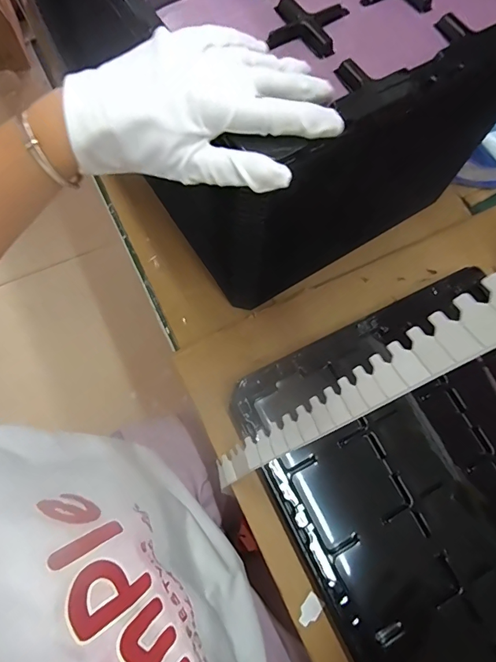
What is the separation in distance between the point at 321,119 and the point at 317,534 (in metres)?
0.36

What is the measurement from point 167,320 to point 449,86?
0.37 metres

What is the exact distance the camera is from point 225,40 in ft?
0.95

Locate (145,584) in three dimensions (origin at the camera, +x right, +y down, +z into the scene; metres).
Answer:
(-0.071, 0.173, 0.288)

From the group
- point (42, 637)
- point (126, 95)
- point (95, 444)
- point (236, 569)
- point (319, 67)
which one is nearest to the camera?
point (42, 637)

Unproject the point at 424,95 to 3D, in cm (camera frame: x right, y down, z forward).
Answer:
(13.7, -18.4, 32.2)

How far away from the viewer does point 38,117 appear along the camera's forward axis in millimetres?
272

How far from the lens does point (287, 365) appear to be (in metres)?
0.46

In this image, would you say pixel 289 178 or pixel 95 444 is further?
pixel 95 444

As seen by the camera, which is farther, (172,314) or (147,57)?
(172,314)

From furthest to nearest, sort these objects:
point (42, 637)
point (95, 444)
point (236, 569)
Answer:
point (236, 569) → point (95, 444) → point (42, 637)

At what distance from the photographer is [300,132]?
27.9cm

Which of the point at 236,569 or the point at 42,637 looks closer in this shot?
the point at 42,637

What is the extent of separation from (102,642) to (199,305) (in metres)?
0.35

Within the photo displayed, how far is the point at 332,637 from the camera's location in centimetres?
41.0

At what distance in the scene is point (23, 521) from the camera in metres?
0.26

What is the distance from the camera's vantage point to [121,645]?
0.814ft

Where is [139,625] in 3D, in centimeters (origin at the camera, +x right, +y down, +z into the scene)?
(-6.9, 18.5, 26.5)

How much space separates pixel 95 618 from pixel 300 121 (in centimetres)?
33.4

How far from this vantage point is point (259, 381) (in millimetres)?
452

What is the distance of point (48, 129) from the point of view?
27.5 cm

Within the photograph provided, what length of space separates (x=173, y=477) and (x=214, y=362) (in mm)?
155
